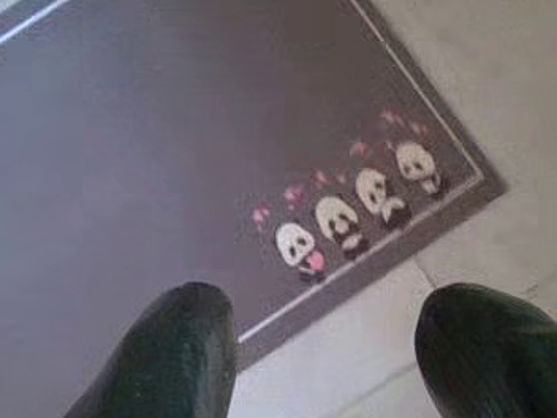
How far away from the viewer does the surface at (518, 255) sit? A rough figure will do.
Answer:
About 0.65 meters.
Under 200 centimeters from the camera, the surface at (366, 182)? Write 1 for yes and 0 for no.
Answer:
1
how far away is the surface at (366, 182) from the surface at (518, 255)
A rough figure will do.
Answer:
About 0.17 meters.
